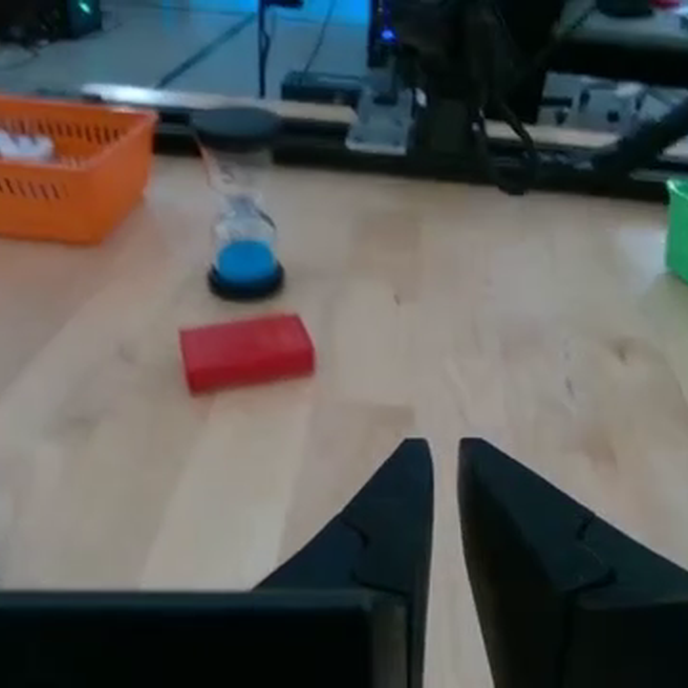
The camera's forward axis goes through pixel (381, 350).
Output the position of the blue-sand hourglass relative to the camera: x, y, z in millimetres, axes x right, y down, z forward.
(-72, -107, 301)
